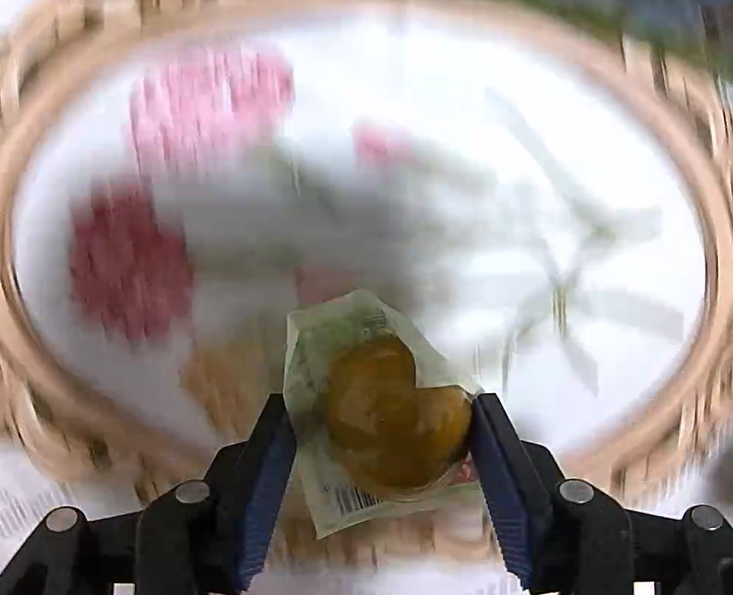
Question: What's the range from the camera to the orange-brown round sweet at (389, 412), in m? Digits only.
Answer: 0.094

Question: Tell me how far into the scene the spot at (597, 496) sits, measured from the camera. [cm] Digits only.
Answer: 7.0

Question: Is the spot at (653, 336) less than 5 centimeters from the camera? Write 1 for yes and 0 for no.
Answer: 0

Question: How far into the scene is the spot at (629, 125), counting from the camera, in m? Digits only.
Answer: 0.101

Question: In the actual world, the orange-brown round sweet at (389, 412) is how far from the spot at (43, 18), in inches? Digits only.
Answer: 5.2

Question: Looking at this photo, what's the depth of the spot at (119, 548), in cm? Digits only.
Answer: 6.4

